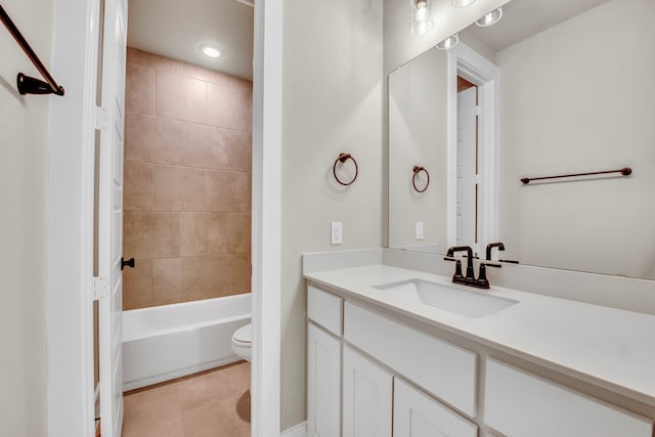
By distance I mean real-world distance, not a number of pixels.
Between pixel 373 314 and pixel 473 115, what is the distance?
102cm

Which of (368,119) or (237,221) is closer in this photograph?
(368,119)

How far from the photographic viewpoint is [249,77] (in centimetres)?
288

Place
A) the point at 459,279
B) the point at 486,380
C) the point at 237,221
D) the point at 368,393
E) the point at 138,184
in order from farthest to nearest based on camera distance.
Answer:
the point at 237,221
the point at 138,184
the point at 459,279
the point at 368,393
the point at 486,380

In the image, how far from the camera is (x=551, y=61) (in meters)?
1.01

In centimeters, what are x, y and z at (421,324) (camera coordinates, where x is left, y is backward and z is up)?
(-29, -83, -32)

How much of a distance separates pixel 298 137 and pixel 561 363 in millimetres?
1236

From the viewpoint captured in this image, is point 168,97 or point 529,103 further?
point 168,97

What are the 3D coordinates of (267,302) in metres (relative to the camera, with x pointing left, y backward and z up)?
(0.28, -1.28, -0.39)

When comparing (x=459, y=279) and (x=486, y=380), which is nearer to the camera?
(x=486, y=380)

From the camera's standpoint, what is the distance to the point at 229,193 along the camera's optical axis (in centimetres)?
282

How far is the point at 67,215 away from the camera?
92cm

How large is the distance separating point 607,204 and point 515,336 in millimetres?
612

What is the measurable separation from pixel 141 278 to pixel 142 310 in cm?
27

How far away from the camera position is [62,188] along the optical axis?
2.99ft

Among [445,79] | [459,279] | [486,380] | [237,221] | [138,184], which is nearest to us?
[486,380]

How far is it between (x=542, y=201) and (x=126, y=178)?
2.86 m

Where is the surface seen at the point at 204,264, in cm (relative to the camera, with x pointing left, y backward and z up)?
(121, -267, -45)

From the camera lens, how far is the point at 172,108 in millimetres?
2496

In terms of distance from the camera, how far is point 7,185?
67 centimetres

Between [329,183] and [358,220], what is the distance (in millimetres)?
292

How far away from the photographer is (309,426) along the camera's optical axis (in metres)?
1.35

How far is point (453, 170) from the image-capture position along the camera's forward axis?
1.37 m
